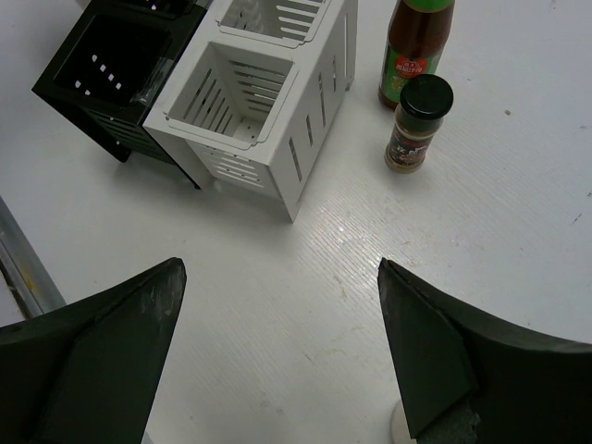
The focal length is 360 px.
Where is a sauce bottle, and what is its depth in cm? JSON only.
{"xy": [420, 22], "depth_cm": 28.8}
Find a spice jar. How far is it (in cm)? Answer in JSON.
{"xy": [426, 96], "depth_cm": 27.9}
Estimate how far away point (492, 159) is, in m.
0.368
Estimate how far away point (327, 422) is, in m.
0.316
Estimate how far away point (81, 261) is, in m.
0.387
